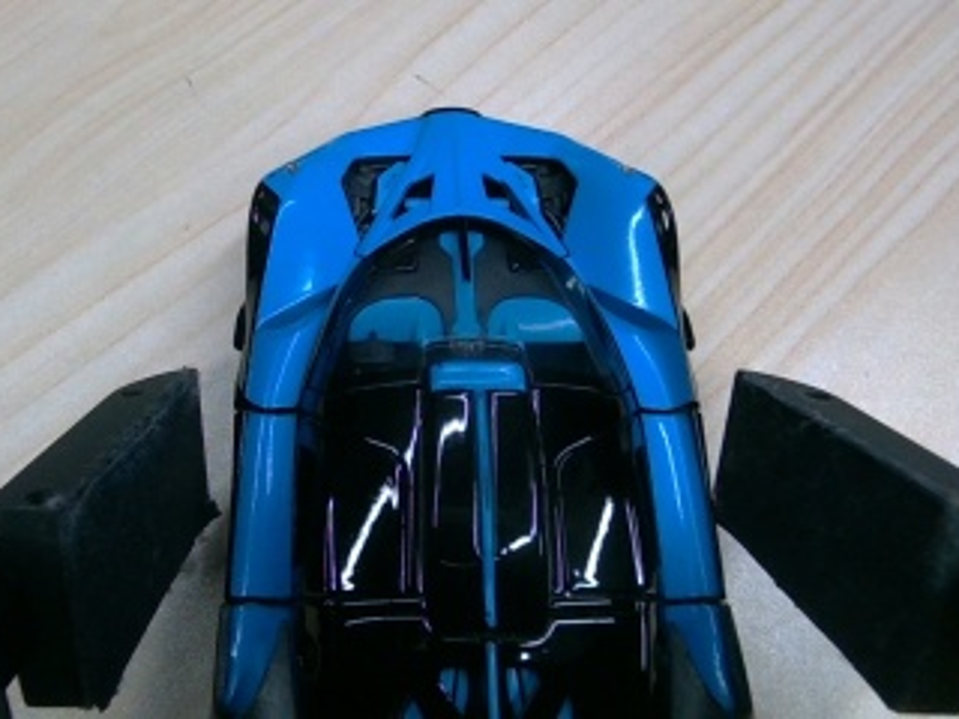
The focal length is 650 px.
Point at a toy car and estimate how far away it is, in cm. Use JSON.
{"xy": [472, 555], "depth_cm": 7.1}
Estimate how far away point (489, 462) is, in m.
0.074
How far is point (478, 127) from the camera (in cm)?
9.9
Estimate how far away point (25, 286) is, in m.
0.129
